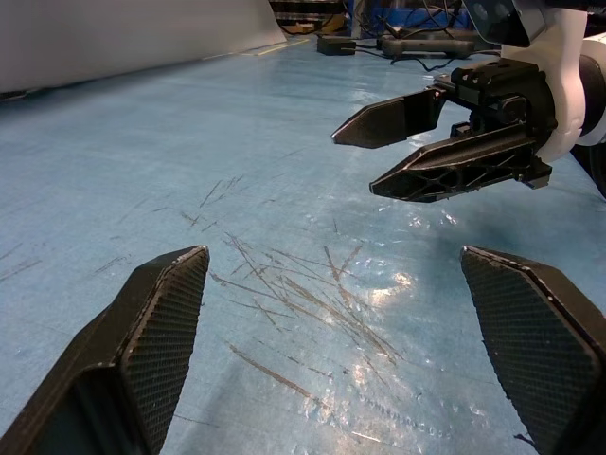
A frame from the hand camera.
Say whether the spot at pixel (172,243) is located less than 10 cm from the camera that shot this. No
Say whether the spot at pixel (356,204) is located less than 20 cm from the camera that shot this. No
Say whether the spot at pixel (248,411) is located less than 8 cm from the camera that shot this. No
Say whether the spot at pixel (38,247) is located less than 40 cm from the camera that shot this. Yes
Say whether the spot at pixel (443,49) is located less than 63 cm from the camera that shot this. No
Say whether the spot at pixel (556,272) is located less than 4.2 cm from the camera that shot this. No
